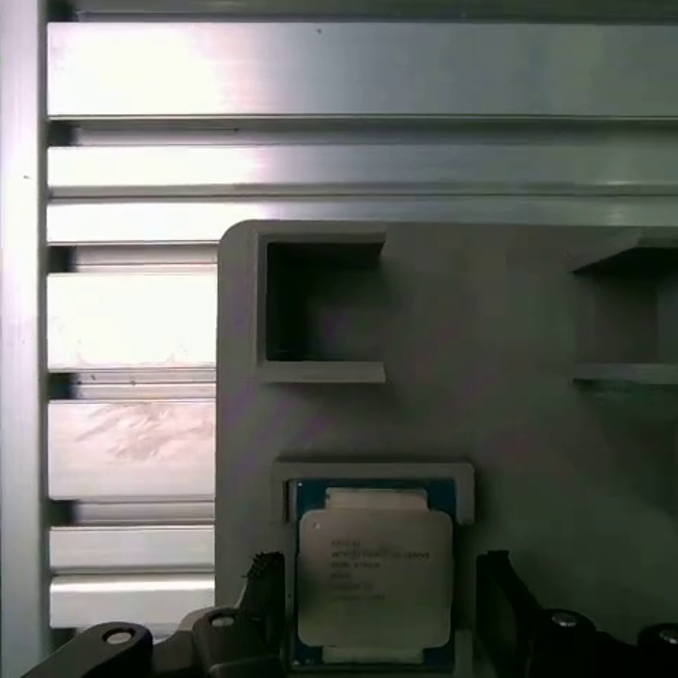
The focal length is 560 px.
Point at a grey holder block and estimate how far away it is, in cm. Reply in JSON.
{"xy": [673, 310], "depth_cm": 16.3}
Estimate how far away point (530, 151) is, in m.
0.179
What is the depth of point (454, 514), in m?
0.158
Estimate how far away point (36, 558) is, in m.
0.174
